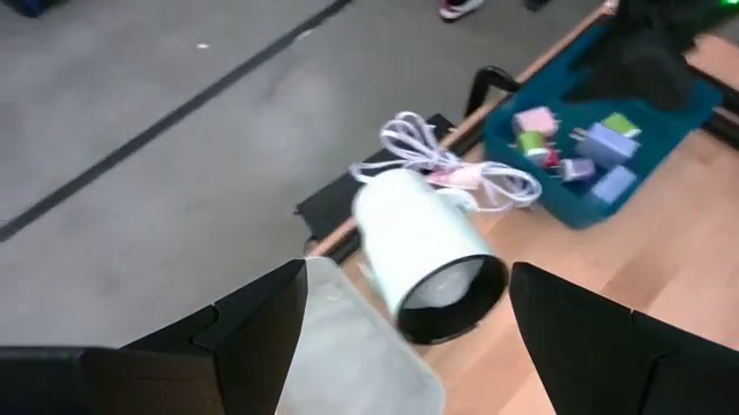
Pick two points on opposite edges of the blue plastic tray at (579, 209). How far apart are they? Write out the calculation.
True size: about 19.6 cm
Edges: (543, 67), (652, 172)
Size in pixels = sqrt((652 - 543)^2 + (172 - 67)^2) = 151 px
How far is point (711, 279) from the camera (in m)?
0.444
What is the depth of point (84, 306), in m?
1.335
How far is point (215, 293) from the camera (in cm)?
133.5
